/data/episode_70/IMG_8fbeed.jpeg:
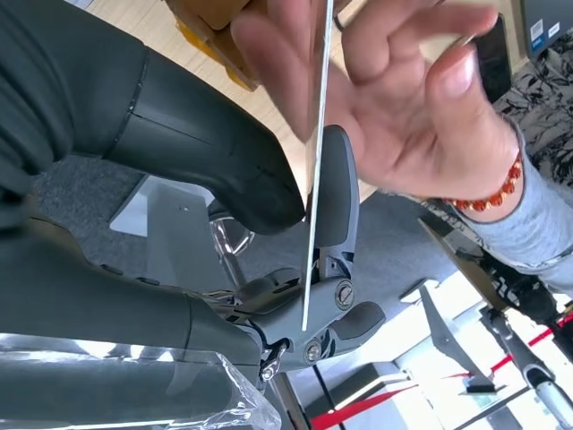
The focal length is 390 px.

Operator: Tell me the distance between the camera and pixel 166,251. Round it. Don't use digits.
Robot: One hundred twenty-eight centimetres.
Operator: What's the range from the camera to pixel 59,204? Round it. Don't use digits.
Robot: One hundred thirty-two centimetres.
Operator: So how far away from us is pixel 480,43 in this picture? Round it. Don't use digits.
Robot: Forty-five centimetres.
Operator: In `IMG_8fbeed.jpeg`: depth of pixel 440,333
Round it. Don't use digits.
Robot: Three hundred fifty-one centimetres.
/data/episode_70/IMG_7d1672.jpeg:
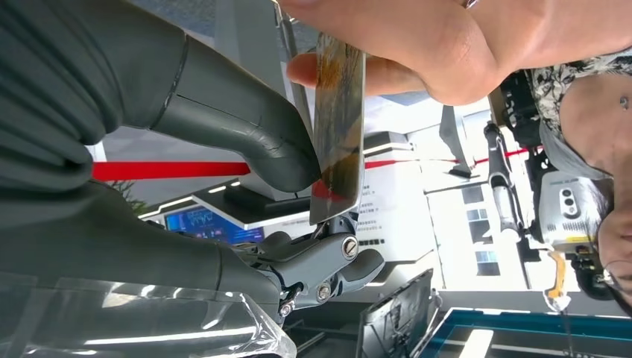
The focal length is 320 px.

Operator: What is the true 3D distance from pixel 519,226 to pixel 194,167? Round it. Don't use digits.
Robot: One hundred seventy-three centimetres.
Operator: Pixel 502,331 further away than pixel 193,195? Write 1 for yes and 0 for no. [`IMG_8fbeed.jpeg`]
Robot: 1
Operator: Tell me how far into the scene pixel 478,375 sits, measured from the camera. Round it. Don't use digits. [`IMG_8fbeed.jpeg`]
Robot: Three hundred twenty-five centimetres.
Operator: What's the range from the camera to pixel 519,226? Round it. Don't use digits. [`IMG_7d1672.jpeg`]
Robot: One hundred seventy-eight centimetres.
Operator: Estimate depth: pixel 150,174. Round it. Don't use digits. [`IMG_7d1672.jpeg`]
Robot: Ninety-three centimetres.
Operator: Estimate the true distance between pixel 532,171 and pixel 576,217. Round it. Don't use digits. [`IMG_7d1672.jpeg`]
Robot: Thirty centimetres.
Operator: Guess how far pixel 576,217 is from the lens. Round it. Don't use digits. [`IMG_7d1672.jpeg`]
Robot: One hundred fifty centimetres.
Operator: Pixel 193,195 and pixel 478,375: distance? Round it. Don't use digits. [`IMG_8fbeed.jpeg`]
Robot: Three hundred six centimetres.
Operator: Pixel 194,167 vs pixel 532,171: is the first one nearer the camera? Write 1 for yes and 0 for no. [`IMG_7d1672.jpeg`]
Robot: 1
